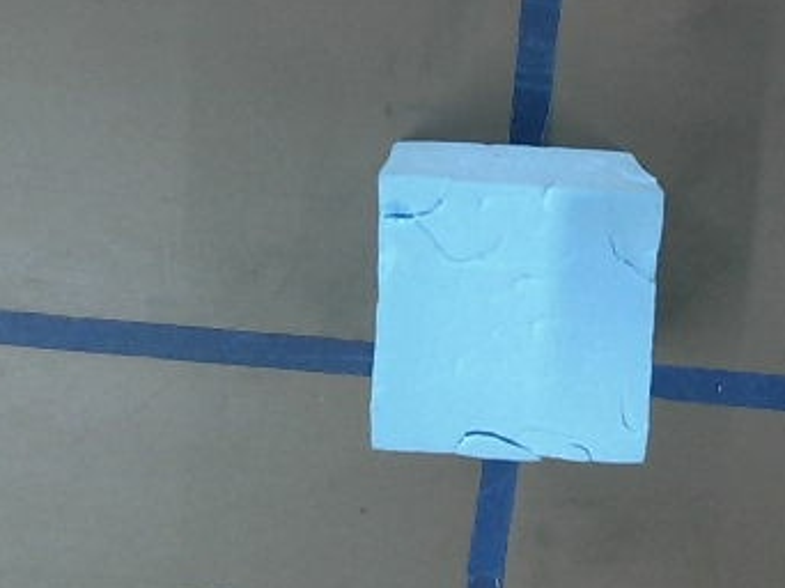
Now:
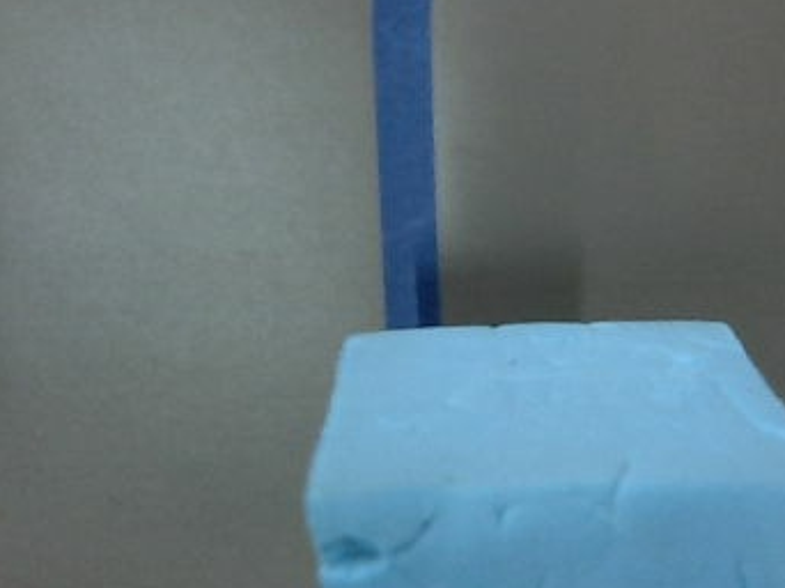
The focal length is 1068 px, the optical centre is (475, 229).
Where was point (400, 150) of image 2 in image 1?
out of view
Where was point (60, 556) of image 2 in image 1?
out of view
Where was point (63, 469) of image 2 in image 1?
out of view
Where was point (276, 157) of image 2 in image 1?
out of view
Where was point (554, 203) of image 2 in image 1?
out of view
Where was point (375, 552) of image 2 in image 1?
moved
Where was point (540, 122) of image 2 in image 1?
out of view
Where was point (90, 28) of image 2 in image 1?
out of view
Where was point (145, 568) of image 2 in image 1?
out of view
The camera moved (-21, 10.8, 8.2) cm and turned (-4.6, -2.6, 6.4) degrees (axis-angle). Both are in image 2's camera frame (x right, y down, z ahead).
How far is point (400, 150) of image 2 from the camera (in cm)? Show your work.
In image 1: out of view, so can't triangulate
Depth ≈ 18.8 cm
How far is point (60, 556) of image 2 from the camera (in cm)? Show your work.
In image 1: out of view, so can't triangulate
Depth ≈ 21.2 cm
